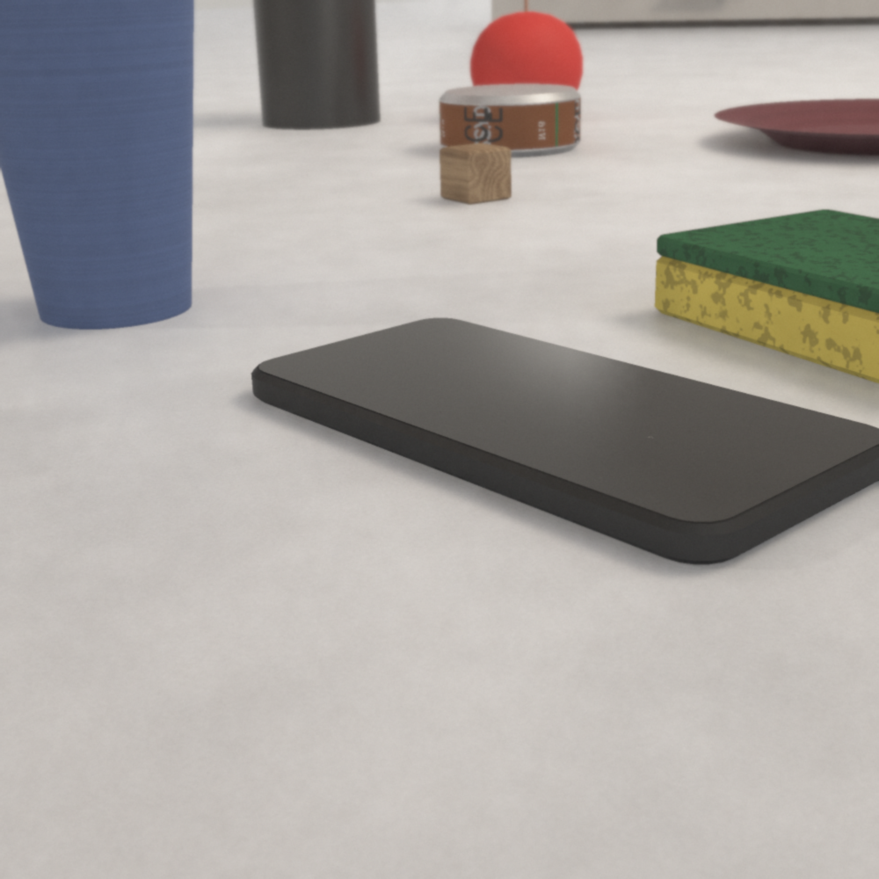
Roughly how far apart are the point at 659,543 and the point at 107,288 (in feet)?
0.724

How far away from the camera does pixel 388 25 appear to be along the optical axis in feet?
9.017

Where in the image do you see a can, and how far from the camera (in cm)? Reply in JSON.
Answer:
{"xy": [512, 118], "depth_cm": 70.2}

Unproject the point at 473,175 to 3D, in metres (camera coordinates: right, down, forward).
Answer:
(0.016, -0.122, 0.567)

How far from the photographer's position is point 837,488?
24.0 cm

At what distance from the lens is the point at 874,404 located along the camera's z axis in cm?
29.8

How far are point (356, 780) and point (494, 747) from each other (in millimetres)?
20

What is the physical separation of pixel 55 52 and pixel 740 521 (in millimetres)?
239

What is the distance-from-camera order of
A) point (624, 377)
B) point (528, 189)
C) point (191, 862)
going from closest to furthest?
point (191, 862), point (624, 377), point (528, 189)

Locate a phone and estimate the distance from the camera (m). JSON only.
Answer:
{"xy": [582, 434], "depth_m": 0.261}

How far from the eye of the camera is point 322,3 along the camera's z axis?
2.777 feet

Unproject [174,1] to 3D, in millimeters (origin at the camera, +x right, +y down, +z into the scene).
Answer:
(-78, -128, 360)

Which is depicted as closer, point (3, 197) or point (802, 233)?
point (802, 233)

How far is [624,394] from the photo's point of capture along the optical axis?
0.935 feet

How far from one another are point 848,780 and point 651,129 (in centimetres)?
71.2

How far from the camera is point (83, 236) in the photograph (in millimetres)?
370

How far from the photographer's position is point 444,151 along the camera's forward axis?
0.578 meters

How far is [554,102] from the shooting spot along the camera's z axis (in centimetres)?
70.6

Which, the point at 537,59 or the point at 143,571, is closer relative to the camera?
the point at 143,571
